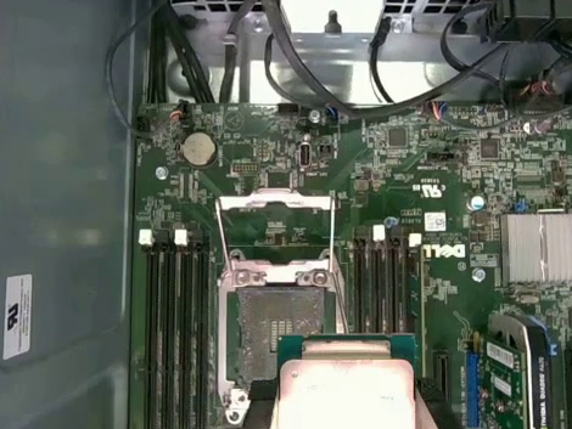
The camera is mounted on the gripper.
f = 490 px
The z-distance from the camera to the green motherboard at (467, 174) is 29 centimetres.
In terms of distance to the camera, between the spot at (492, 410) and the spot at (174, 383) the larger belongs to the spot at (174, 383).
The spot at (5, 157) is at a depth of 18 centimetres.
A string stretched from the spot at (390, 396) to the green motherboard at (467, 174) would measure 19 centimetres.
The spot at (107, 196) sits 27 centimetres from the camera.
